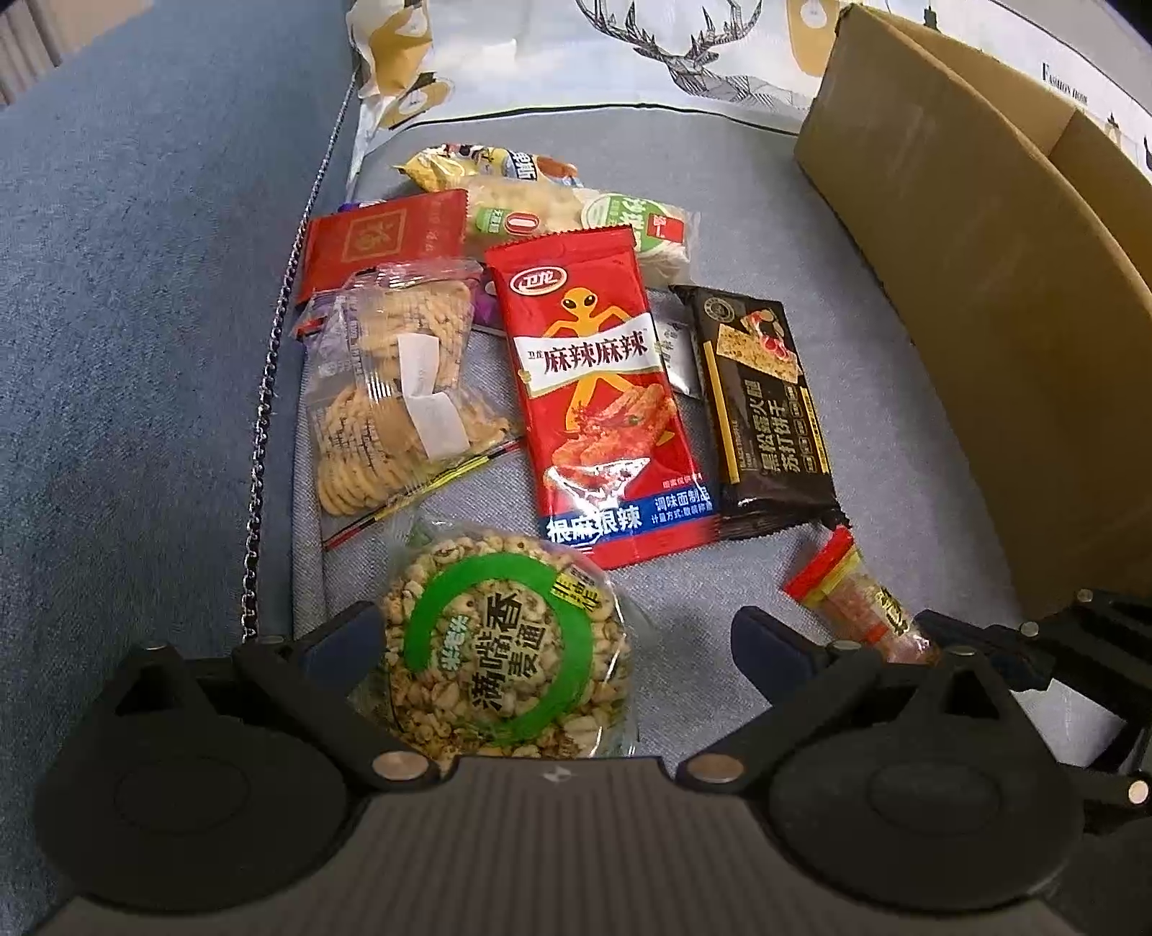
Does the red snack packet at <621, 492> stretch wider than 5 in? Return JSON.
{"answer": false}
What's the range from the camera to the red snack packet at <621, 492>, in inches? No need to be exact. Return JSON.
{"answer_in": 7}
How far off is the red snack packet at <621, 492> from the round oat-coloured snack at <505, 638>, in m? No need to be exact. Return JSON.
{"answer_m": 0.07}
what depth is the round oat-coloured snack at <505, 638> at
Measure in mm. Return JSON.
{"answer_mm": 140}
